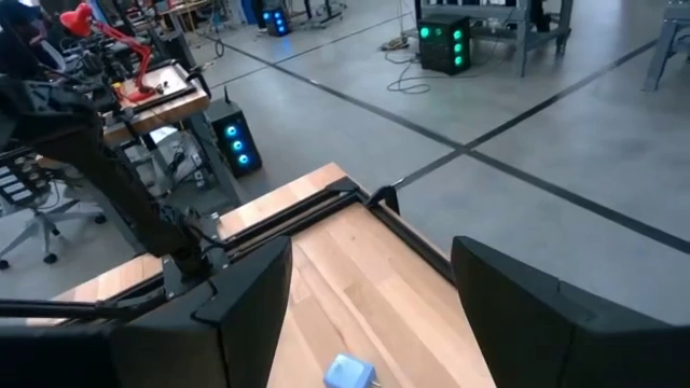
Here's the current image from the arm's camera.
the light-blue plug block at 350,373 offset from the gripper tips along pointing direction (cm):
25
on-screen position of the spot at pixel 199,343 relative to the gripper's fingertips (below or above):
below
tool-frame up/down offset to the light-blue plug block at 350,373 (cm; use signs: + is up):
-33
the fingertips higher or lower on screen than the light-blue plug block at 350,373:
higher
